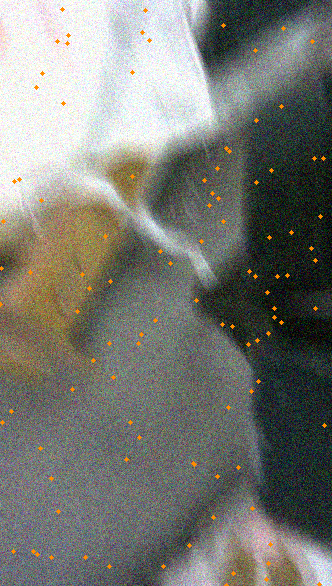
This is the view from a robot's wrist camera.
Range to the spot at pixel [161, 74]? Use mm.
112 mm
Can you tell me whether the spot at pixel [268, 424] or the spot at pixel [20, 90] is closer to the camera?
The spot at pixel [268, 424]
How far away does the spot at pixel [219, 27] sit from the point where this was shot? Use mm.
110 mm
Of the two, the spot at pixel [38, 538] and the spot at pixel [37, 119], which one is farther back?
The spot at pixel [38, 538]
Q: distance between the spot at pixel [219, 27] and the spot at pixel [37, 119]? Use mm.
76 mm
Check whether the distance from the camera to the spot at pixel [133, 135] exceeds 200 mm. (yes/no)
No
